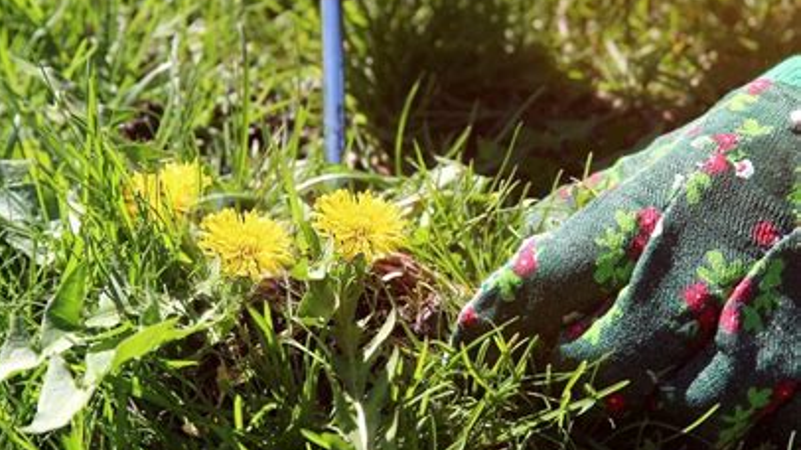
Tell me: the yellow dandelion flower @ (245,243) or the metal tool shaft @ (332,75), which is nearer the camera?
The yellow dandelion flower.

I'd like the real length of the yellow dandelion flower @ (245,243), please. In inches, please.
1.3 inches.

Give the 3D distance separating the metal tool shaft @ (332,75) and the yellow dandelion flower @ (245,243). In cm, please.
14.1 centimetres.

